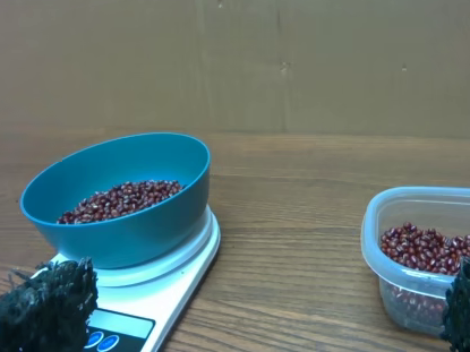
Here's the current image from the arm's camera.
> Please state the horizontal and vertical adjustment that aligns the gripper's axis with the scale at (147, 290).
left by 111 mm, down by 169 mm
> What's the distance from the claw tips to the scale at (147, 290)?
258 mm
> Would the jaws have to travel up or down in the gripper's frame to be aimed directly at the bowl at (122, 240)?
down
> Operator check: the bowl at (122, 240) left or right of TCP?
left
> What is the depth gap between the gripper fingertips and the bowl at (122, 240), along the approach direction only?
154 mm
